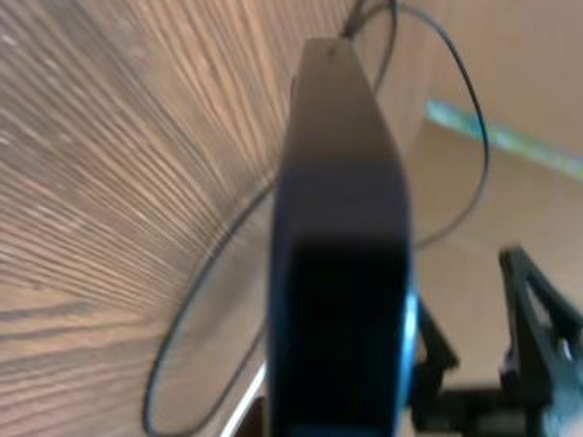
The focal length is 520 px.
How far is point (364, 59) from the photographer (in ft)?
1.56

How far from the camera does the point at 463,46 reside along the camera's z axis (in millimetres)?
834

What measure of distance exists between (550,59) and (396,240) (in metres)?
0.84

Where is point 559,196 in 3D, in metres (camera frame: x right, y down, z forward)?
(0.515, -0.042, 0.986)

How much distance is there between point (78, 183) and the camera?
0.20 m

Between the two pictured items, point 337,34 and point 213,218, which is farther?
point 337,34

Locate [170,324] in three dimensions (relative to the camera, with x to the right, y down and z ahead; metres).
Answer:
(-0.077, 0.068, 0.329)

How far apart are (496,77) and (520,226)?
295 mm

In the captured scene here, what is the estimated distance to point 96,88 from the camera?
0.601 feet

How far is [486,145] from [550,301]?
2.544 feet

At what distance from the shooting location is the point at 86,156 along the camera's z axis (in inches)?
7.60

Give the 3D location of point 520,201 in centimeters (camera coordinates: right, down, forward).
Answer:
(44.2, -3.3, 99.6)

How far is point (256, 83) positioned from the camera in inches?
11.63

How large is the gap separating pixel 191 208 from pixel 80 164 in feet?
0.33

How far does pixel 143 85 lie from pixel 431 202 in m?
0.89

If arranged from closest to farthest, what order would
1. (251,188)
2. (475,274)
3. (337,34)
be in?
(251,188) < (337,34) < (475,274)

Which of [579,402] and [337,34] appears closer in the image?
[579,402]

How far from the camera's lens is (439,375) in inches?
14.13

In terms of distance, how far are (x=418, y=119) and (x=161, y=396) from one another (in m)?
0.76

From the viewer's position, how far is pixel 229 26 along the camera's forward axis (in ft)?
0.81

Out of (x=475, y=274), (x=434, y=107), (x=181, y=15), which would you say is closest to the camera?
(x=181, y=15)

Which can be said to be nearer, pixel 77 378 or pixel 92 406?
pixel 77 378

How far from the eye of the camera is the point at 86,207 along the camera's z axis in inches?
8.06
